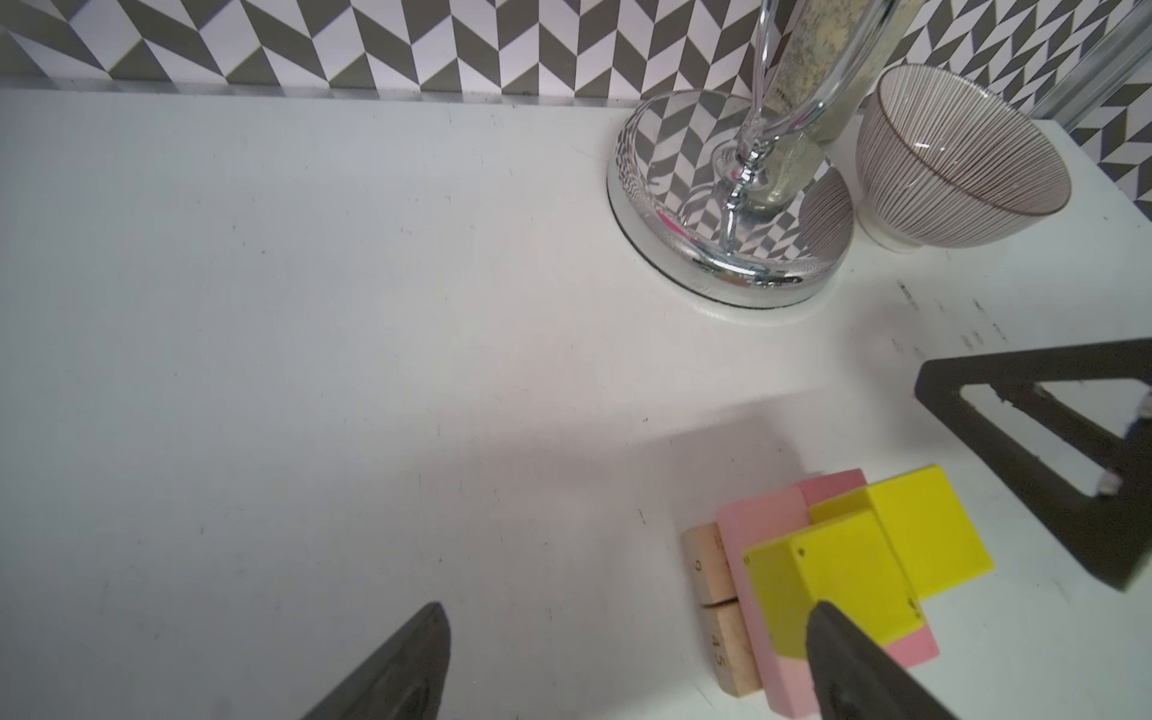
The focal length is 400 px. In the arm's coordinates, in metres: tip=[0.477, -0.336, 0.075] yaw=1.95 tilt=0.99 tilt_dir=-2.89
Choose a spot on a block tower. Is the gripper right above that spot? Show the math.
Block tower: at (842, 561)
Where the gripper would land: (588, 631)
Gap right in the picture ≈ 0.060 m
Gap up in the picture ≈ 0.015 m
Picture right, in the arm's axes = (cos(yaw), sin(yaw)) = (cos(1.95), sin(1.95)) = (-0.370, 0.929)
Picture up, in the arm's axes = (-sin(yaw), cos(yaw)) = (-0.929, -0.370)
Move = gap right * picture right + gap up * picture up = 0.060 * (-0.370, 0.929) + 0.015 * (-0.929, -0.370) = (-0.036, 0.050) m
Goal = tip + move = (0.477, -0.336) + (-0.036, 0.050) = (0.441, -0.286) m
Distance to move = sqrt((-0.036)^2 + 0.050^2) = 0.062 m
Lined up (within 0.02 m)? 0.062 >= 0.02, so no
